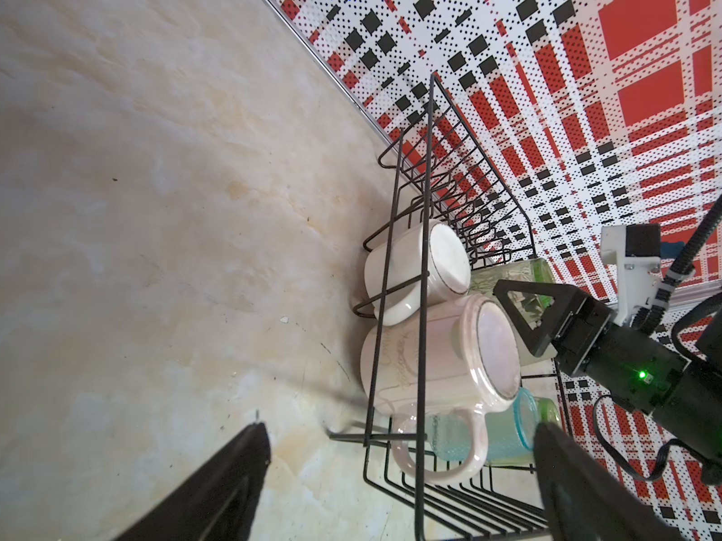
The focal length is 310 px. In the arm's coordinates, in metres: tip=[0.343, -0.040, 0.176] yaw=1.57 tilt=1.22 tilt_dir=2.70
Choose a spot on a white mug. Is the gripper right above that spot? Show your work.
White mug: at (471, 365)
Spot straight below the gripper: (188, 457)
Error right in the picture ≈ 0.117 m
Error up in the picture ≈ 0.051 m
Picture right, in the arm's axes = (cos(yaw), sin(yaw)) = (cos(1.57), sin(1.57)) = (0.001, 1.000)
Picture up, in the arm's axes = (-sin(yaw), cos(yaw)) = (-1.000, 0.001)
Move = error right * picture right + error up * picture up = 0.117 * (0.001, 1.000) + 0.051 * (-1.000, 0.001) = (-0.051, 0.117) m
Target = tip + move = (0.343, -0.040) + (-0.051, 0.117) = (0.292, 0.077) m
Distance to move = sqrt((-0.051)^2 + 0.117^2) = 0.128 m
Lined up (within 0.02 m)? 0.128 >= 0.02, so no
